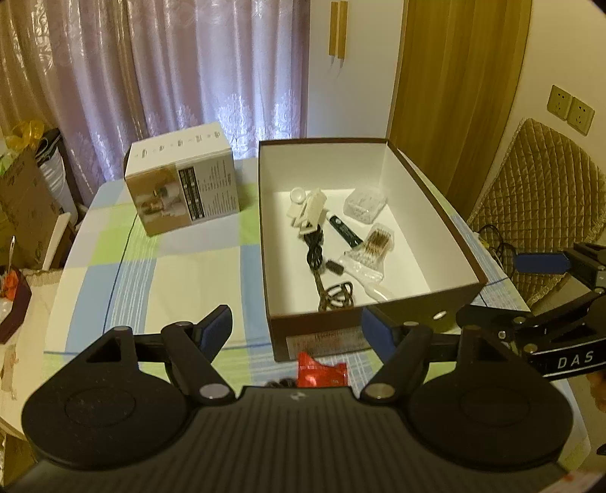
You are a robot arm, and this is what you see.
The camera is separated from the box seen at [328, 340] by 28.6 centimeters.
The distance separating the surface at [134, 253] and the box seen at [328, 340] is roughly 36.3 centimeters.
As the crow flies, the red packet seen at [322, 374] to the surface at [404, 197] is 32.5 centimeters.
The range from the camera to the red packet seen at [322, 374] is 28.0 centimeters.
